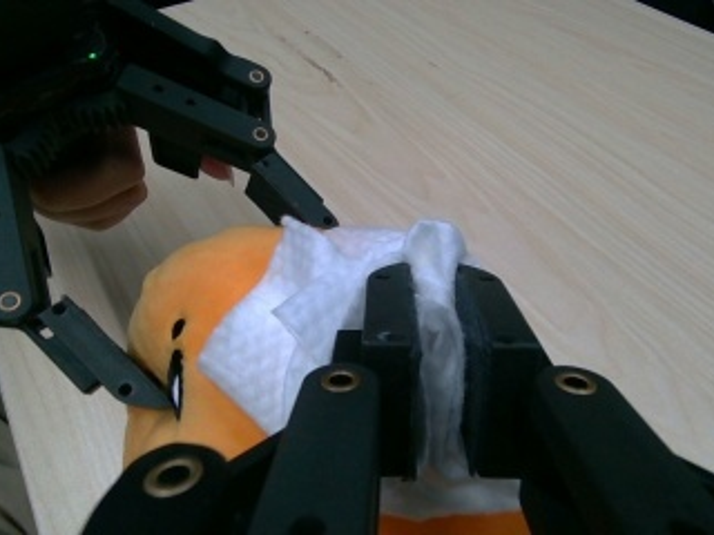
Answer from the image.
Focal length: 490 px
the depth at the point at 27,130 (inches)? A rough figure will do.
6 in
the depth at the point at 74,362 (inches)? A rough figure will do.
5 in
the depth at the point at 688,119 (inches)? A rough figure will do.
14 in
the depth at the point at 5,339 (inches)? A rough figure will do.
9 in
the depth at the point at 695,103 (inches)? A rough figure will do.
14 in
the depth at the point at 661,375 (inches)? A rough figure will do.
9 in
